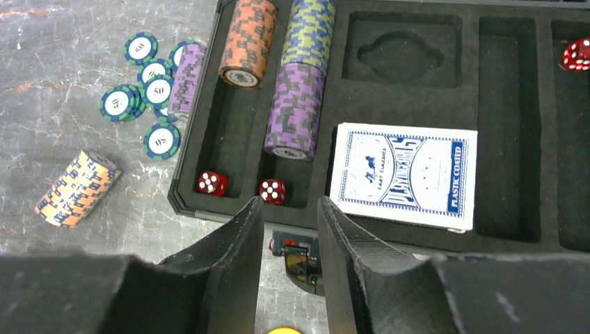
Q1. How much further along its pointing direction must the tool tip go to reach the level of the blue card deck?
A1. 0.043 m

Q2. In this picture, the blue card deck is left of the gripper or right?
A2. Right

